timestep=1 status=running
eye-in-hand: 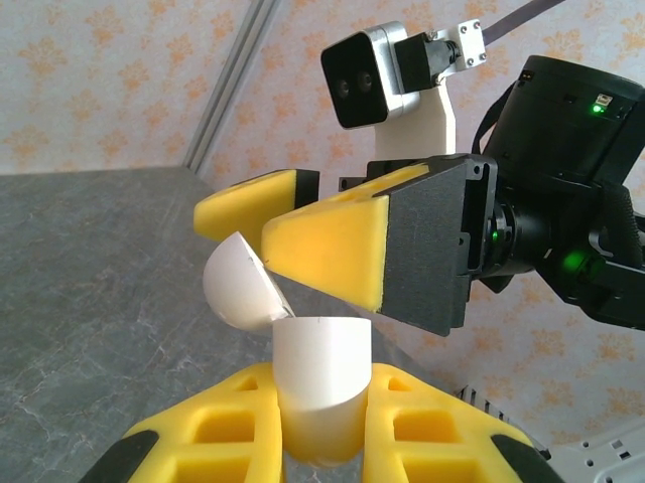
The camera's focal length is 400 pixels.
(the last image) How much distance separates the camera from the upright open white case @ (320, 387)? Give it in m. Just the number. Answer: 0.073
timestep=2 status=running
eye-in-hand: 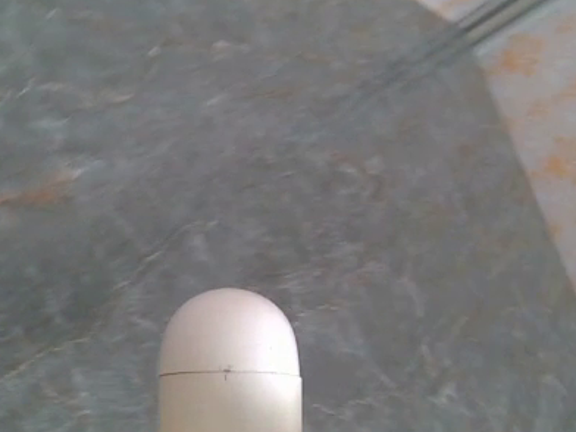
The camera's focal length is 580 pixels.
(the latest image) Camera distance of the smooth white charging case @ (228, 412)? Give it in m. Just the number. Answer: 0.073
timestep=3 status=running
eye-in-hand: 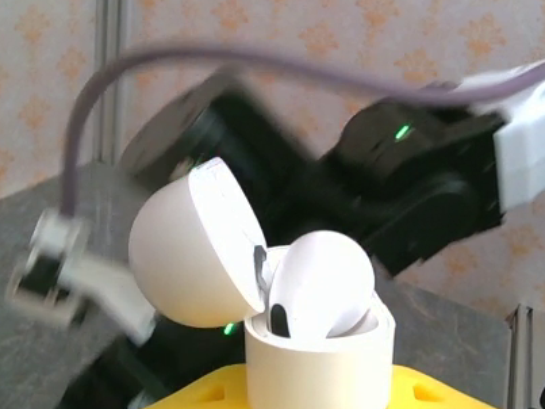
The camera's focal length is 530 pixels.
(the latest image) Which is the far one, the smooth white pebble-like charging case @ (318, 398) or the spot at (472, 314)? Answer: spot at (472, 314)
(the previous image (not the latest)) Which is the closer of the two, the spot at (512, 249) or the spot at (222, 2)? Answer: spot at (222, 2)
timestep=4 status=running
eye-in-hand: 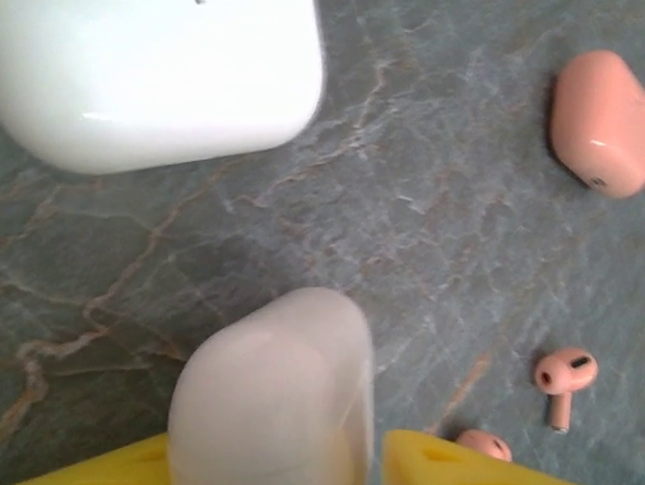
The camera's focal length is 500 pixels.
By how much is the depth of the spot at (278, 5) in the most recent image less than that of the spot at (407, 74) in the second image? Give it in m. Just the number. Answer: 0.440
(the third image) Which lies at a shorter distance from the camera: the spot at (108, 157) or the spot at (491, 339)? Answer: spot at (491, 339)
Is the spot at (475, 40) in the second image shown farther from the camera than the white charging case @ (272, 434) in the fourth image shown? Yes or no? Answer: Yes.
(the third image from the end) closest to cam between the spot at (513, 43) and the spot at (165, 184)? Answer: spot at (165, 184)
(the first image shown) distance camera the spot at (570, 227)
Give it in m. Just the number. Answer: 0.230
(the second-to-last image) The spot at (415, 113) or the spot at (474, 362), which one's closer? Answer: spot at (415, 113)
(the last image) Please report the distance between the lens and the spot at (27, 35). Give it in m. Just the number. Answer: 0.063
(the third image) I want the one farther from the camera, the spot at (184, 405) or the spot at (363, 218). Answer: spot at (363, 218)
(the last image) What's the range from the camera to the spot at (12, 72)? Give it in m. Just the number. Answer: 0.064
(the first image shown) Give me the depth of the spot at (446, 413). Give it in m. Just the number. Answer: 0.067
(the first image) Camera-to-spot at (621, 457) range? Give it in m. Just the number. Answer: 0.356
